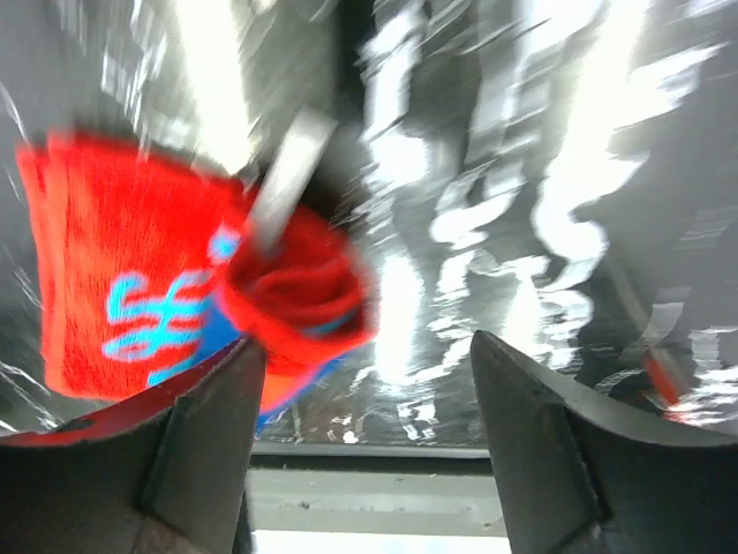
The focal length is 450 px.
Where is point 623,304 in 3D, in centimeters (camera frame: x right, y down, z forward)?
(11.7, 1.0, 20.9)

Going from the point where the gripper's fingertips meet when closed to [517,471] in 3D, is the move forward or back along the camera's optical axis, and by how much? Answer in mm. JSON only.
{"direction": "back", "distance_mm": 44}

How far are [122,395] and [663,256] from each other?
25.8cm

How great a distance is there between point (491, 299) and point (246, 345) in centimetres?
12.2

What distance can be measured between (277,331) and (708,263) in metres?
0.183

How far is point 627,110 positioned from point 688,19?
0.028 m

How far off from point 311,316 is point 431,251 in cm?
6.1

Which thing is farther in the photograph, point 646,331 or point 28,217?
point 646,331

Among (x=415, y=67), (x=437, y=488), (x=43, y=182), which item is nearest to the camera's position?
(x=415, y=67)

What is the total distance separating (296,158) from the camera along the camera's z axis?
162mm

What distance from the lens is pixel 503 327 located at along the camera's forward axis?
8.72 inches

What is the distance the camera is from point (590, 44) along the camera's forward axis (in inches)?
5.31

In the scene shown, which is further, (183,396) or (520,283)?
(520,283)

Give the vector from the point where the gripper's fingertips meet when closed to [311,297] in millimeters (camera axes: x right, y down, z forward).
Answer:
(-21, -14, 15)

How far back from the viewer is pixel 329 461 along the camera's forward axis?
0.327 meters

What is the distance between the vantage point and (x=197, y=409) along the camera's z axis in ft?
0.298

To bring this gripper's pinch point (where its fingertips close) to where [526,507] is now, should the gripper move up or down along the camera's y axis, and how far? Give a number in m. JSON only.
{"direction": "down", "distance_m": 0.030}

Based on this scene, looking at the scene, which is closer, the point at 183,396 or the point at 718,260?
the point at 183,396

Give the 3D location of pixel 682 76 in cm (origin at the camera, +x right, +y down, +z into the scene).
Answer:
(9.7, -6.5, 14.1)

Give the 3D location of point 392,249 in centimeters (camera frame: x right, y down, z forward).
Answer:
(0.8, -1.3, 19.0)

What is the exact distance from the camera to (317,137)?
157 millimetres

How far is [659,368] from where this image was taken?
242 mm

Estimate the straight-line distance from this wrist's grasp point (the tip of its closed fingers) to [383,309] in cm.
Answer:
6.6

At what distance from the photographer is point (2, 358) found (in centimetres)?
24.6

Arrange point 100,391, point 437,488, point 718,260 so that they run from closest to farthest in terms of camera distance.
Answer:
point 718,260 < point 100,391 < point 437,488

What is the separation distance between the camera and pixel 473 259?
19.3 cm

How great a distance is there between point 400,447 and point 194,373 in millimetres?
230
